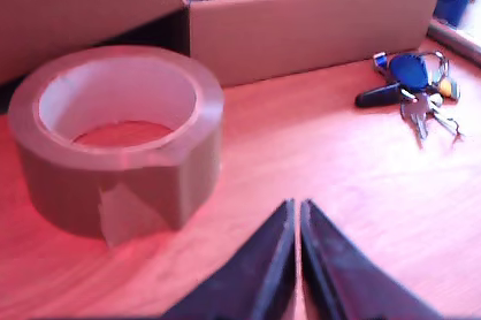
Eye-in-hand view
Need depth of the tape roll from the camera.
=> 23.9 centimetres.
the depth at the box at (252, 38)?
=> 35.4 centimetres.
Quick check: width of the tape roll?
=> 9.7 centimetres.
